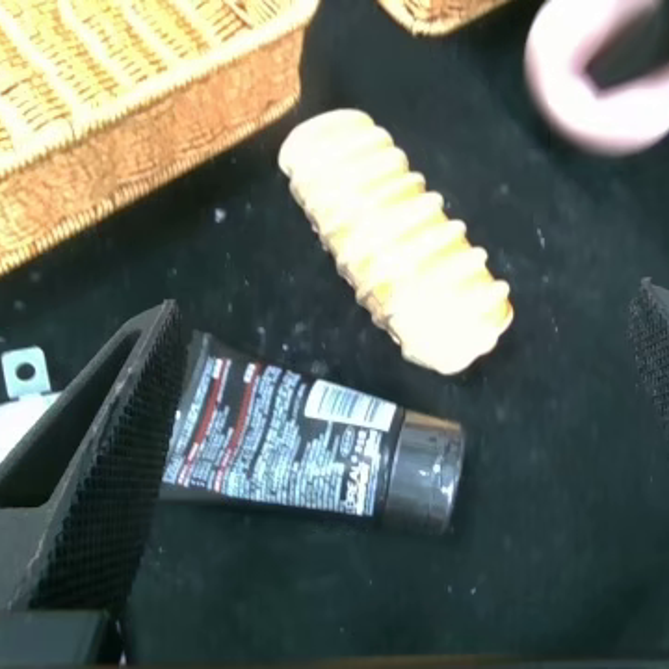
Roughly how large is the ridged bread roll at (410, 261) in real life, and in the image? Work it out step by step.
Physical span: about 14.6 cm
Edges: (305, 121), (481, 356)
Span in the image = sqrt((481 - 305)^2 + (356 - 121)^2) = 294 px
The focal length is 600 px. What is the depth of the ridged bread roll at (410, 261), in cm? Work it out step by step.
Depth = focal length * physical span / span in the image = 600 * 14.6 / 294 = 29.8 cm
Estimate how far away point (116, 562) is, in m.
0.083
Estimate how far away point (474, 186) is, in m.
0.344
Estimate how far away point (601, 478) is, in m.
0.297
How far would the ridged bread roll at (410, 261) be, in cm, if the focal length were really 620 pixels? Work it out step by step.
Depth = focal length * physical span / span in the image = 620 * 14.6 / 294 = 30.8 cm
